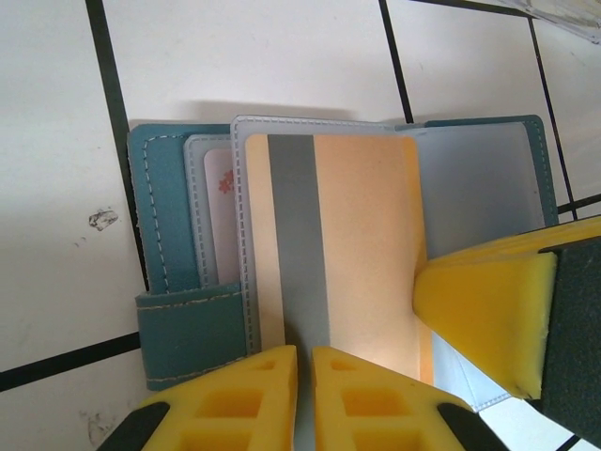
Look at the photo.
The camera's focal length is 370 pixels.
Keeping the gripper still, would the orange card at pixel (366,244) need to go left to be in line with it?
Yes.

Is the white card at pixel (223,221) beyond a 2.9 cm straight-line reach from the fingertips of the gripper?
Yes.

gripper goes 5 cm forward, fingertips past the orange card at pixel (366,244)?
Yes.

